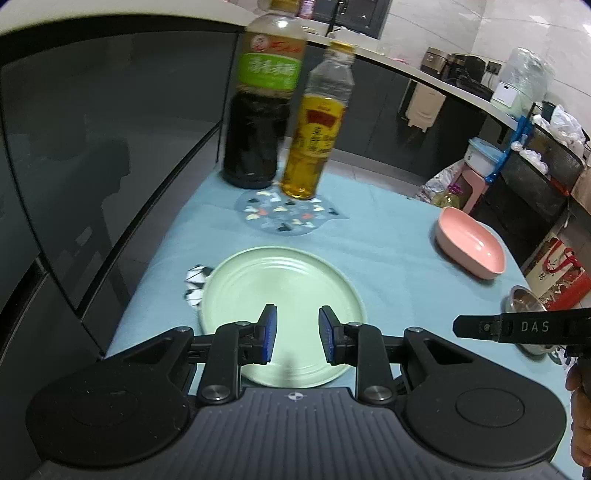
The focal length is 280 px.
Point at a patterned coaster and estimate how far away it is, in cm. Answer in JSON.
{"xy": [269, 211], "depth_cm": 35.0}
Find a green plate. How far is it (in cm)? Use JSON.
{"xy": [292, 279], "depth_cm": 26.8}
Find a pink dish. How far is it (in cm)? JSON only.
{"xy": [460, 235], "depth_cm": 42.6}
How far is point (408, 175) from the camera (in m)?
1.766
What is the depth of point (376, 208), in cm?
42.0
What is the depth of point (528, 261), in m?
0.941
